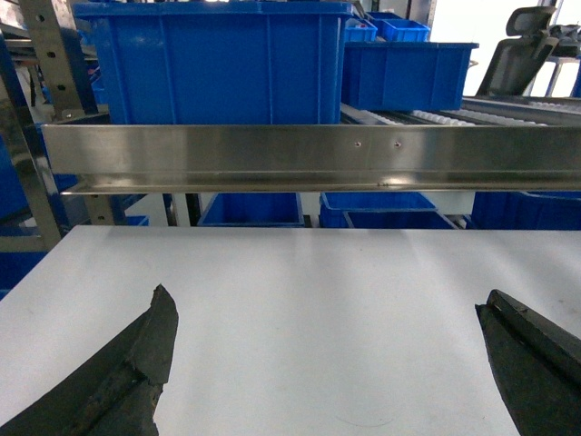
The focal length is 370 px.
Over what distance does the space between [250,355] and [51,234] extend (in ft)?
1.803

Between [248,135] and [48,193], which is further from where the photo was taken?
[48,193]

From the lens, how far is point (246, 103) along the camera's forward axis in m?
0.505

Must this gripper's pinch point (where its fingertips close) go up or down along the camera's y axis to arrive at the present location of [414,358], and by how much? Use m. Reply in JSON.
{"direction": "down", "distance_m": 0.118}

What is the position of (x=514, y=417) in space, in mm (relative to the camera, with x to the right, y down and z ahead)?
(51, 46, 88)

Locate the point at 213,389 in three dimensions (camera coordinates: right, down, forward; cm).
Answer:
(-8.5, 15.9, 35.7)

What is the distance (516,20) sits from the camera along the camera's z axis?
1.989 meters

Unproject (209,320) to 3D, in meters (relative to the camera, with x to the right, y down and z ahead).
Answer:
(-0.109, 0.111, 0.437)

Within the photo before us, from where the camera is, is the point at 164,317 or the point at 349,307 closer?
the point at 164,317

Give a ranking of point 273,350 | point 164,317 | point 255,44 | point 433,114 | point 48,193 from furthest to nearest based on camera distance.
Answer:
point 433,114
point 48,193
point 255,44
point 273,350
point 164,317

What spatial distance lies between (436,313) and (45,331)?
463 millimetres

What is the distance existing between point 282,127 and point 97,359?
45.7 cm

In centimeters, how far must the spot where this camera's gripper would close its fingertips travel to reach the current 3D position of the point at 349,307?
37.1

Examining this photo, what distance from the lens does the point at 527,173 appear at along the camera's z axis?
0.564 metres

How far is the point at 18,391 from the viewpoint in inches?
14.04

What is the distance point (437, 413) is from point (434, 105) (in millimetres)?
867

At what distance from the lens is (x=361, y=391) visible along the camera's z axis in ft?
1.174

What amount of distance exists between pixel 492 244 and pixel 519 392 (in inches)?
22.40

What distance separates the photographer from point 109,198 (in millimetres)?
710

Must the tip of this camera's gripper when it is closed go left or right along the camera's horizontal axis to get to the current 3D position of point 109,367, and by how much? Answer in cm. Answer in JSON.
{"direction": "left", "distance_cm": 4.7}

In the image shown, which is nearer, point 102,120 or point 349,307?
point 349,307

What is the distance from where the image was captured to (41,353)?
1.297 feet

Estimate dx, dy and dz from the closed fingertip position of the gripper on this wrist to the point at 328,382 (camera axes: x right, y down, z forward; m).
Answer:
(0.019, 0.133, 0.264)

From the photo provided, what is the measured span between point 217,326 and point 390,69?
815 mm

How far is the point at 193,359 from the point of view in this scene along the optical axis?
38.7 cm

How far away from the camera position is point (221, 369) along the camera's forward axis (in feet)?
1.237

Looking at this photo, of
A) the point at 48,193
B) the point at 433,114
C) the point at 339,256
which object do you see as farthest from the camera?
the point at 433,114
